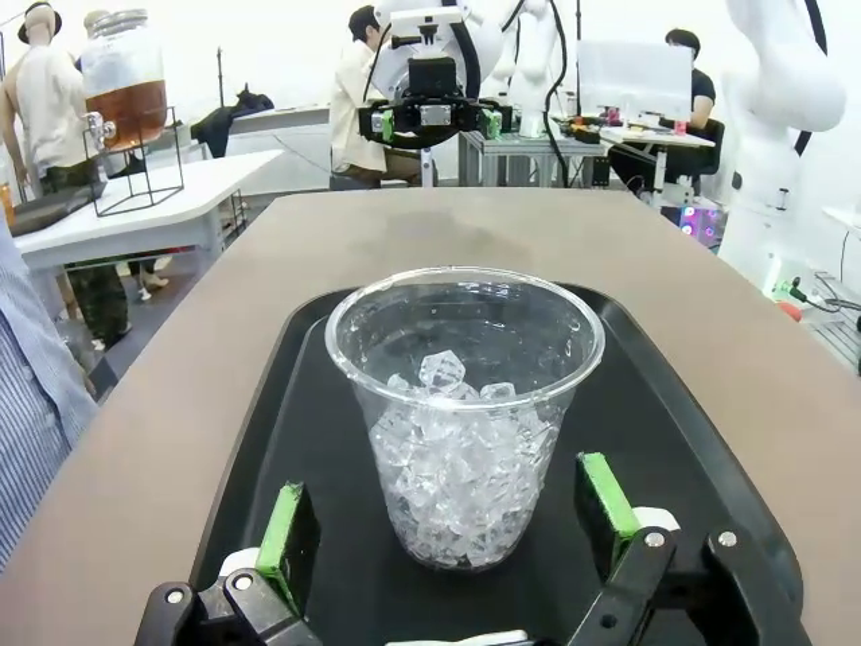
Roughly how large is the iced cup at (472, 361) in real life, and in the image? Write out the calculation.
True size ≈ 11.0 cm
Edges: (438, 268), (531, 518)
Size in pixels = √((531 − 438)² + (518 − 268)²) = 267 px
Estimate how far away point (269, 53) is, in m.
3.090
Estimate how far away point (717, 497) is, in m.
0.228
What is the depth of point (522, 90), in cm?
215.5
